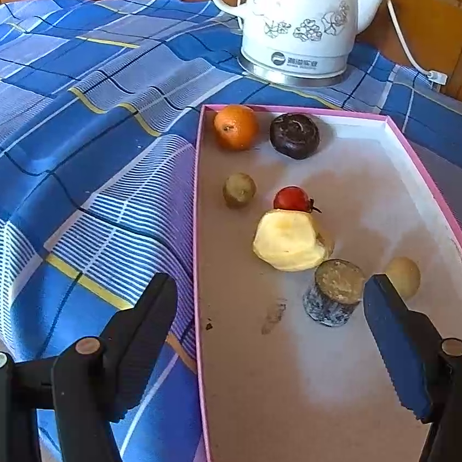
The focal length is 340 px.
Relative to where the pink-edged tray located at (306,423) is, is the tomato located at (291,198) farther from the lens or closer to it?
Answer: farther
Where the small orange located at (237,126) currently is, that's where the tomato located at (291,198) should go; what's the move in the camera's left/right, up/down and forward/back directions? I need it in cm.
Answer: 4.2 cm left, 5.8 cm up, 4.1 cm forward
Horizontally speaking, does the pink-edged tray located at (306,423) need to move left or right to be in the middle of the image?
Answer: left
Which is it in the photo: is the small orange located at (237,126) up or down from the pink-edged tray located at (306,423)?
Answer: up
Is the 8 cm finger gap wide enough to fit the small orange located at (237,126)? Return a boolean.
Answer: true
